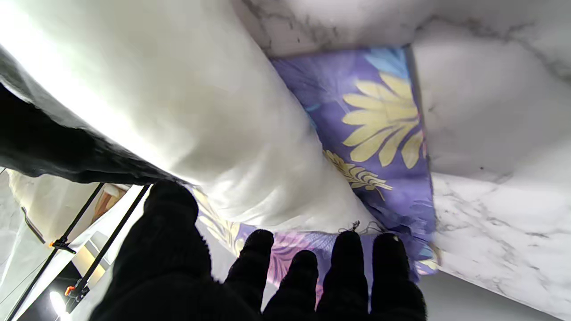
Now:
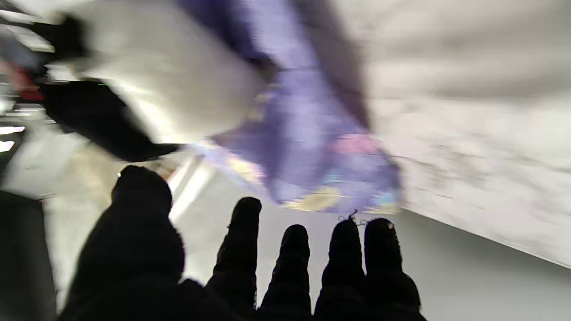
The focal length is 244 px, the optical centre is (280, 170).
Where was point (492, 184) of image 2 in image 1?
[456, 233]
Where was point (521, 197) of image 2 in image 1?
[484, 247]
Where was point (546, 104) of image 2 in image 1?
[525, 177]
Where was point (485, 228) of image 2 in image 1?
[445, 265]
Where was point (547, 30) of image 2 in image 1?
[541, 112]
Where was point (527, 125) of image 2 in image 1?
[501, 193]
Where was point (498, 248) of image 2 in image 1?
[455, 281]
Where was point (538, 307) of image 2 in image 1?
out of view
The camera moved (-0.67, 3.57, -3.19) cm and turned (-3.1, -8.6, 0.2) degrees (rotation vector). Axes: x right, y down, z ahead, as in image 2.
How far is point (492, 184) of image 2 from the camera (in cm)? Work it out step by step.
Match in image 1: (456, 233)
Lens distortion: small
With the camera's turn undone = (456, 233) rotated by (3.1, 8.6, -0.2) degrees = (516, 226)
Shift in y = 226 - 184 = 42 px
Pixels from centre = 226 - 170 = 56 px
Depth = (focal length × move down - pixels from centre × move ahead) / shift = (244 × 3.57 - 56 × (-3.19)) / 42 = (871.08 - (-178.64)) / 42 = 1049.72 / 42 = 25.0 cm
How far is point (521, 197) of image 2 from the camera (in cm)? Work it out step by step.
Match in image 1: (484, 247)
Lens distortion: small
With the camera's turn undone = (484, 247) rotated by (3.1, 8.6, -0.2) degrees = (552, 243)
Shift in y = 243 - 197 = 46 px
Pixels from centre = 243 - 170 = 73 px
Depth = (focal length × move down - pixels from centre × move ahead) / shift = (244 × 3.57 - 73 × (-3.19)) / 46 = (871.08 - (-232.87)) / 46 = 1103.95 / 46 = 24.0 cm
